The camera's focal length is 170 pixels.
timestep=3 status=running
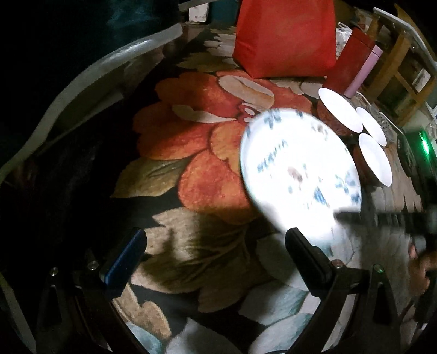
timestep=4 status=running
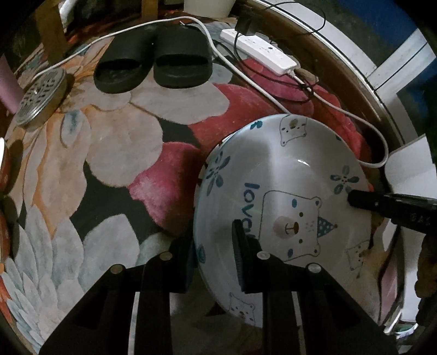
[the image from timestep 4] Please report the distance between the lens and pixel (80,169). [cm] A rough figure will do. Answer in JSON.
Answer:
{"estimate_cm": 16}
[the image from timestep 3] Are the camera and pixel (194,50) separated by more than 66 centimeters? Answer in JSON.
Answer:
{"estimate": false}
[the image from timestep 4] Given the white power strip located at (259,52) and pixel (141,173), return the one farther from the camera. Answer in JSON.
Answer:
{"estimate": "white power strip located at (259,52)"}
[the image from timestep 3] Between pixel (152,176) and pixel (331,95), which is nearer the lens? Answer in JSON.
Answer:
{"estimate": "pixel (152,176)"}
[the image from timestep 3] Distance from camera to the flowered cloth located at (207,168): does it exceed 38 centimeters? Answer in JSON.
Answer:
{"estimate": false}
